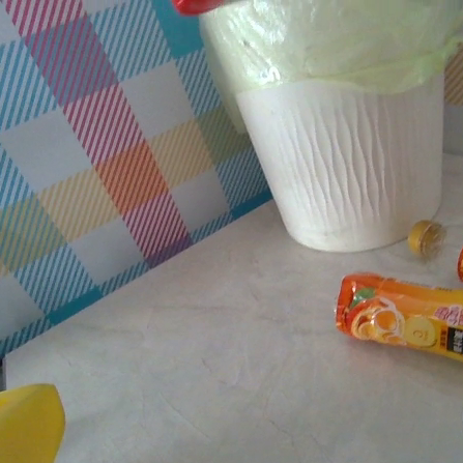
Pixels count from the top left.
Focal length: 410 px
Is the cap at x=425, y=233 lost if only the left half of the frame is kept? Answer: yes
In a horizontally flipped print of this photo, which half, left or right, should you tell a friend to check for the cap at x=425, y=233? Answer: left
